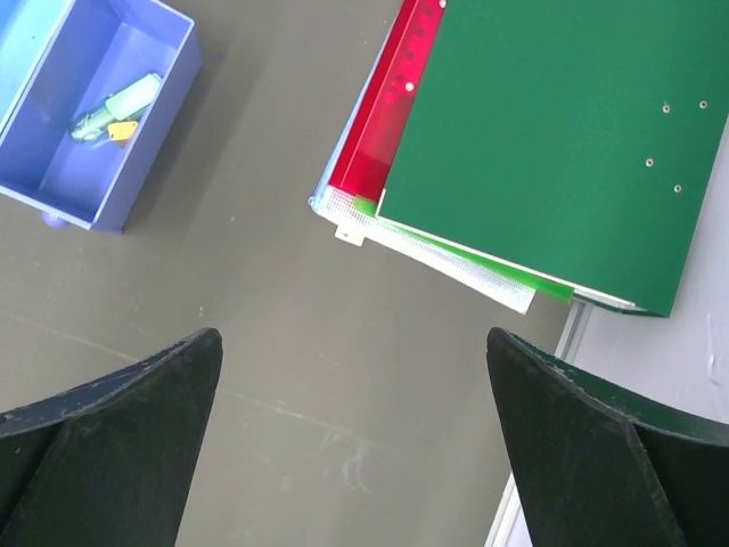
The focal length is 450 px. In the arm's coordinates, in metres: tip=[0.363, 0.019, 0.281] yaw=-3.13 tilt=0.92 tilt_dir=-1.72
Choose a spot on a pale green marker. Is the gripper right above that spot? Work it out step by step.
Pale green marker: pixel (128, 103)
Going straight down, the gripper lands at: (293, 307)
Offset right in the image ~ -0.138 m
Offset up in the image ~ 0.165 m
Image right, in the arm's axes = (cos(yaw), sin(yaw)) = (cos(-3.13), sin(-3.13)) = (-1.000, -0.012)
Image up, in the arm's axes = (-sin(yaw), cos(yaw)) = (0.012, -1.000)
Move = offset right * image right + offset up * image up = -0.138 * (-1.000, -0.012) + 0.165 * (0.012, -1.000) = (0.140, -0.163) m
Goal = tip + move = (0.363, 0.019) + (0.140, -0.163) = (0.503, -0.144) m
Distance to move = sqrt(0.140**2 + (-0.163)**2) = 0.215 m
Lined up (within 0.02 m)? 0.215 >= 0.02, so no
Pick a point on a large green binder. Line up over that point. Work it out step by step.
Large green binder: pixel (563, 136)
Going straight down, the gripper lands at: (293, 307)
Offset right in the image ~ 0.237 m
Offset up in the image ~ 0.158 m
Image right, in the arm's axes = (cos(yaw), sin(yaw)) = (cos(-3.13), sin(-3.13)) = (-1.000, -0.012)
Image up, in the arm's axes = (-sin(yaw), cos(yaw)) = (0.012, -1.000)
Move = offset right * image right + offset up * image up = 0.237 * (-1.000, -0.012) + 0.158 * (0.012, -1.000) = (-0.235, -0.161) m
Goal = tip + move = (0.363, 0.019) + (-0.235, -0.161) = (0.128, -0.142) m
Distance to move = sqrt((-0.235)**2 + (-0.161)**2) = 0.285 m
Lined up before the move (within 0.02 m)? 0.285 >= 0.02, so no
